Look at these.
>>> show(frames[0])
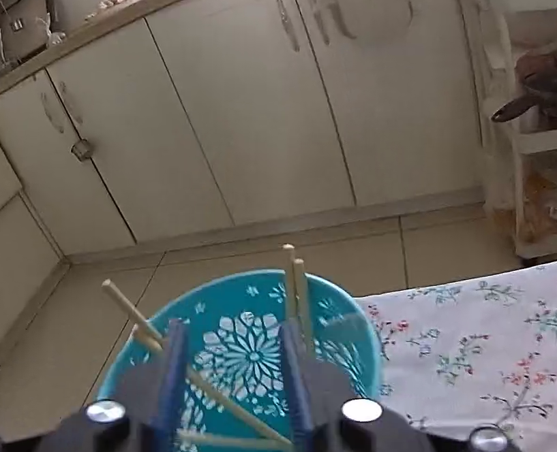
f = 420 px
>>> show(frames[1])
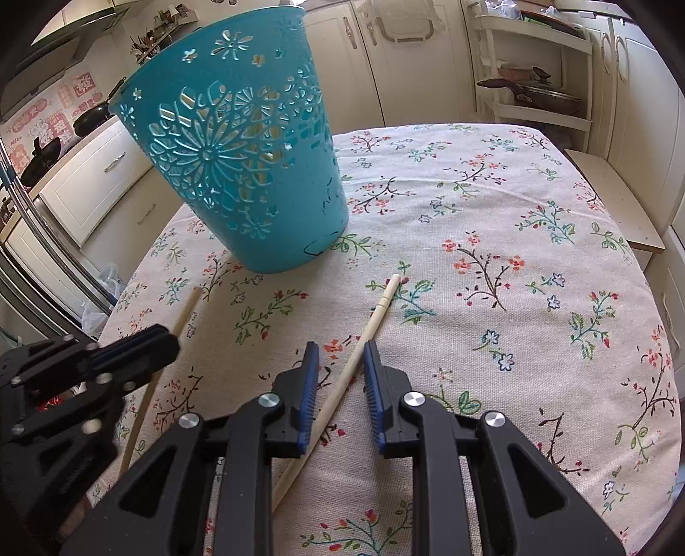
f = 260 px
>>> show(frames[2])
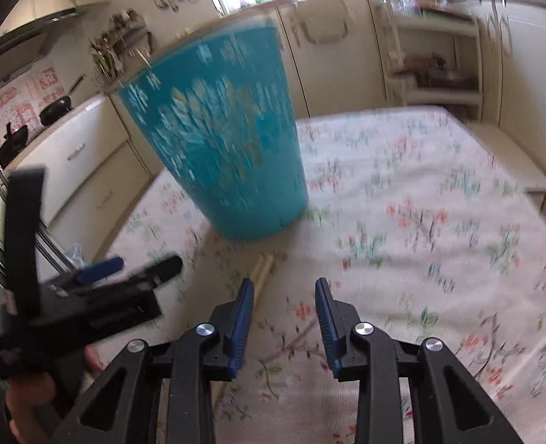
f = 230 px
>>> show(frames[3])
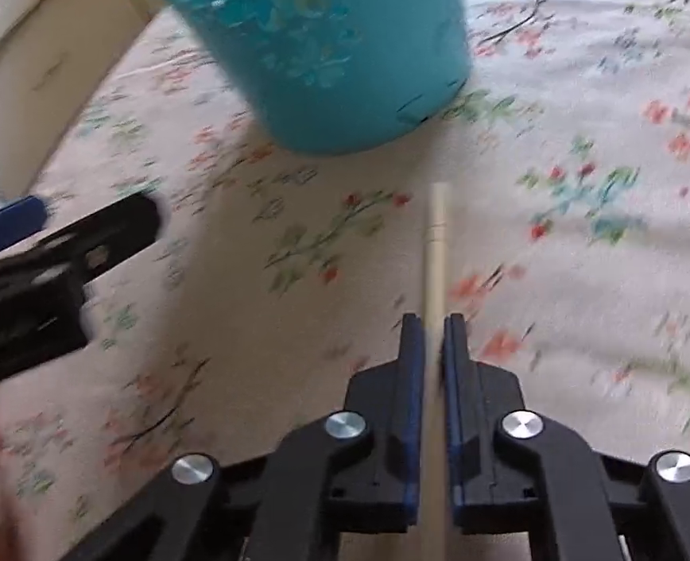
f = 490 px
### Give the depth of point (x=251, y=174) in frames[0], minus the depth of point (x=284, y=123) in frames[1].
105.1 centimeters

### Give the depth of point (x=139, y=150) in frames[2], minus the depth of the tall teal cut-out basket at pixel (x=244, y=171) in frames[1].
118.3 centimeters

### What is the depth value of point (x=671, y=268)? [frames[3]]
11.5 centimeters

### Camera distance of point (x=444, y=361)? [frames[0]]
30.9 centimeters

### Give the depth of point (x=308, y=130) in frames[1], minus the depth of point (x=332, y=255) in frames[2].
-4.3 centimeters

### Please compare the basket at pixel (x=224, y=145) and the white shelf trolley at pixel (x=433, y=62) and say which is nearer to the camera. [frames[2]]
the basket

